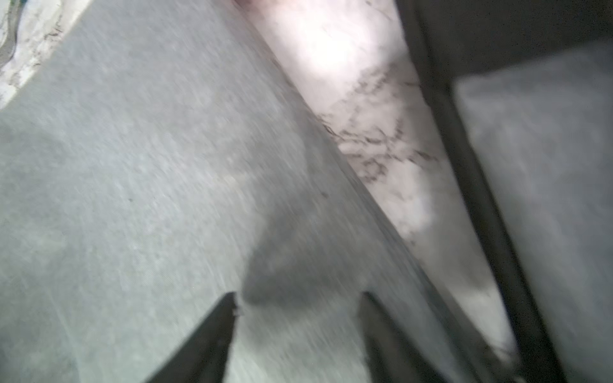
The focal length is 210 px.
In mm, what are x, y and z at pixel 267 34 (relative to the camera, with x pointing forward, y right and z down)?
(142, -22, -95)

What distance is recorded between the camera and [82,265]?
137 mm

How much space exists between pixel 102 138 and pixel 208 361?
137 mm

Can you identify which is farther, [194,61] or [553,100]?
[194,61]

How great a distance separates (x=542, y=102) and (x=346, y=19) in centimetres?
10.8

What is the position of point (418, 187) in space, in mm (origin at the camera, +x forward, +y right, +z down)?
(120, 65, -1)

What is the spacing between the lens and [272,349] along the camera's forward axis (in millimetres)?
111

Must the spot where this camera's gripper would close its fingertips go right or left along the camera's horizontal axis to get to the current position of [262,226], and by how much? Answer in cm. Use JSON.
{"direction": "left", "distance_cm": 2.1}

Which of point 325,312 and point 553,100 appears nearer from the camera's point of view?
point 553,100

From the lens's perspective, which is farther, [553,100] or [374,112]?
[374,112]

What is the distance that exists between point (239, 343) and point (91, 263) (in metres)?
0.106

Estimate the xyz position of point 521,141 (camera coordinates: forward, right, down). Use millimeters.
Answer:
(71, 73, -15)

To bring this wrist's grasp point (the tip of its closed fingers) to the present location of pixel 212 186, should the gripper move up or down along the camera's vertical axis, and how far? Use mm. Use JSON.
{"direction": "up", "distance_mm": 52}

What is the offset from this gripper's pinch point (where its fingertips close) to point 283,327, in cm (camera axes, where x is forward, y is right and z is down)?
(1.5, -1.0, 1.6)

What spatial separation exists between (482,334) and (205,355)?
13.2 cm

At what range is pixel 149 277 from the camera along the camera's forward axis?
4.79 inches

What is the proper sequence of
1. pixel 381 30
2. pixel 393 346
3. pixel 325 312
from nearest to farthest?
pixel 393 346
pixel 325 312
pixel 381 30

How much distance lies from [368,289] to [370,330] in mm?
18

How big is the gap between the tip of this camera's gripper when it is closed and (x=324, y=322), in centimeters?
1.7

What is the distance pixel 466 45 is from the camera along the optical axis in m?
0.075

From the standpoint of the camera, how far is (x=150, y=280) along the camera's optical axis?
121 millimetres

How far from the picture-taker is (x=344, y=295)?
103mm

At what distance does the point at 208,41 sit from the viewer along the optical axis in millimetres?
116

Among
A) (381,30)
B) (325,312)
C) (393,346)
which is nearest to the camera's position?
(393,346)

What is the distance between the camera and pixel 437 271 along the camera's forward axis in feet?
0.382

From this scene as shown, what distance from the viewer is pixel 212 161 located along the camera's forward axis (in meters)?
0.111

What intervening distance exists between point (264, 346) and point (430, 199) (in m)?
0.115
